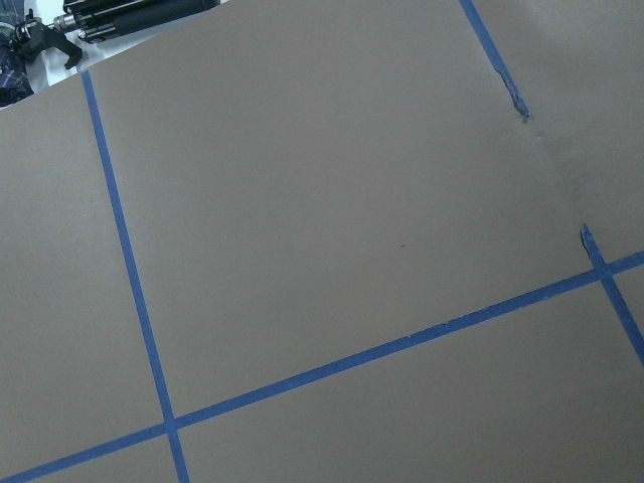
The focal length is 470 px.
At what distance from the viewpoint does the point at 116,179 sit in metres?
0.493

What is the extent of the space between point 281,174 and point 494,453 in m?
0.307

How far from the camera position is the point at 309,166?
1.481 ft

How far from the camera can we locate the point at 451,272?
40.7 cm

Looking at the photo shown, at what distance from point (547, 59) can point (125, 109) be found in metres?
0.426

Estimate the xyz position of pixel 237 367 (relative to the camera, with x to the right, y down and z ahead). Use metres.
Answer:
(-0.078, 0.114, 0.431)

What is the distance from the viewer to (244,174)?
0.464 m

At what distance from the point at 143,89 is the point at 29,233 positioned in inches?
7.82

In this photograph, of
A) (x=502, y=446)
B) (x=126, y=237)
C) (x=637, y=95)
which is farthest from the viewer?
(x=126, y=237)

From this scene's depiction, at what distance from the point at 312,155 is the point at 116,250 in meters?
0.222

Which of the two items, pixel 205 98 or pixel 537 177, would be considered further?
pixel 205 98

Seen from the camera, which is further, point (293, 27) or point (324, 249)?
point (293, 27)

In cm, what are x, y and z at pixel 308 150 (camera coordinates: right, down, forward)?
(-1.4, -9.1, 45.5)

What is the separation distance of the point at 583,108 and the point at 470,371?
249 mm

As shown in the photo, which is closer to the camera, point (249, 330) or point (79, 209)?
point (249, 330)

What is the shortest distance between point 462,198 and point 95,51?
542 millimetres

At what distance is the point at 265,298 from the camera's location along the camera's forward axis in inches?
17.22

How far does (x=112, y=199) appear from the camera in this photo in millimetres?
490

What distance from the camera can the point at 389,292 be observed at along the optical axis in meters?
0.415

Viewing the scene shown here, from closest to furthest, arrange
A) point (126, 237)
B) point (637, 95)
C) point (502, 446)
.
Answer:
point (502, 446) → point (637, 95) → point (126, 237)

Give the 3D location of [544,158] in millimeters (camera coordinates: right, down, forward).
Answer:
(194, -75, 408)

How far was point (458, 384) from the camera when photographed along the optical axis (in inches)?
15.39

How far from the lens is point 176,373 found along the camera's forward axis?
17.41 inches
